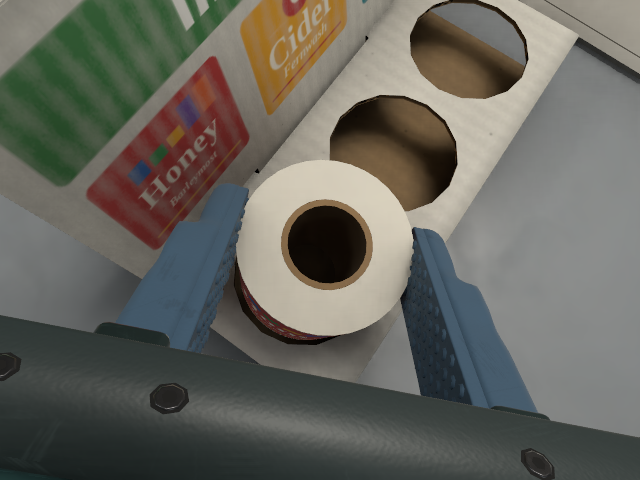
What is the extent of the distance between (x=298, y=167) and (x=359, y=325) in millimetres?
53

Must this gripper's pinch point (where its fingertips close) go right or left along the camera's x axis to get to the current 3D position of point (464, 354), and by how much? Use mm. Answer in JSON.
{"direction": "right", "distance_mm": 30}

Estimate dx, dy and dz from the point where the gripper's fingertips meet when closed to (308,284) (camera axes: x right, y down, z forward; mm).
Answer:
(-5, 16, -16)

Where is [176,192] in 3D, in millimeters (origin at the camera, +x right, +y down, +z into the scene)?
(-51, -17, 160)

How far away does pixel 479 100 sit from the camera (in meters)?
0.215

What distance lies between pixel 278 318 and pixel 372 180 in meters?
0.054

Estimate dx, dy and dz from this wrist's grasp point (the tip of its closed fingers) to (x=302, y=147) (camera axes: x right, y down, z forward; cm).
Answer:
(-1.0, -4.0, 5.3)

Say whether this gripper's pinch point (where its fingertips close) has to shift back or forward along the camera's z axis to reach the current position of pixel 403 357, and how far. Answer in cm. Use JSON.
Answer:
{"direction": "forward", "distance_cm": 6.5}

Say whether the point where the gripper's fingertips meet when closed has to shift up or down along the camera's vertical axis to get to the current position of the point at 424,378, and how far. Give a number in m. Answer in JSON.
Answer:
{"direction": "down", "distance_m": 0.037}

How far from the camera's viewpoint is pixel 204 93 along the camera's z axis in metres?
0.145

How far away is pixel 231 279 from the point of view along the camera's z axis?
0.617 ft

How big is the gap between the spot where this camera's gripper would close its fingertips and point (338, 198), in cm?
1.4

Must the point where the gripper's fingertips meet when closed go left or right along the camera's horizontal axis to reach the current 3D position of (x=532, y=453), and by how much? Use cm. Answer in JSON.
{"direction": "right", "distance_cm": 2.8}

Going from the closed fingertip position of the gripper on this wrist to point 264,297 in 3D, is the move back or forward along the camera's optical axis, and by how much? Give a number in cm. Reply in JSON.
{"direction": "back", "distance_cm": 1.9}

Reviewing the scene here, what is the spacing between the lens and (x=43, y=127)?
10.5 centimetres

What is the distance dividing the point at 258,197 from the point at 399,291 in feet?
0.173

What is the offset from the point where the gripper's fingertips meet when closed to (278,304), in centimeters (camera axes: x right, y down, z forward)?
(-1.4, 2.2, -1.9)

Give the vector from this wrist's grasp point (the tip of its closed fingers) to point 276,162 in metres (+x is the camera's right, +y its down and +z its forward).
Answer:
(-0.021, -0.032, 0.051)

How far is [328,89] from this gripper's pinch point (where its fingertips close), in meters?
0.093

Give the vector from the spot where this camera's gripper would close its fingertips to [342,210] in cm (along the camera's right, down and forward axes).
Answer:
(0.5, -0.7, -0.8)
